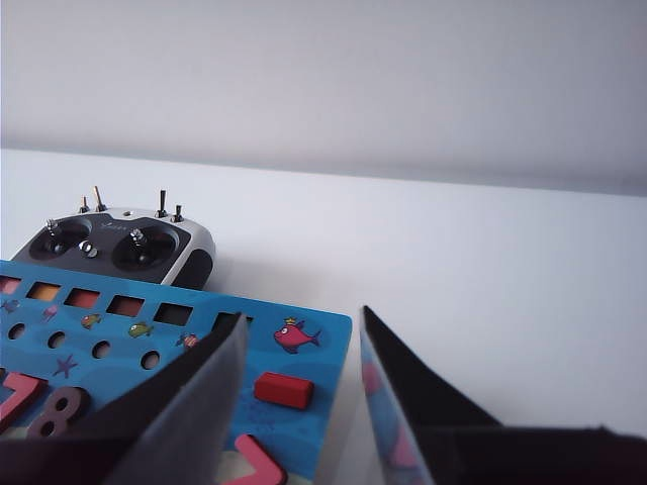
- distance camera the point at <316, 332>
- 0.289 meters
- Of the point at <198, 225> and the point at <104, 399>, which sits deeper in the scene?
- the point at <198, 225>
- Figure out whether the point at <251, 84> or the grey radio controller @ <116, 248> is nearer the camera.
- the grey radio controller @ <116, 248>
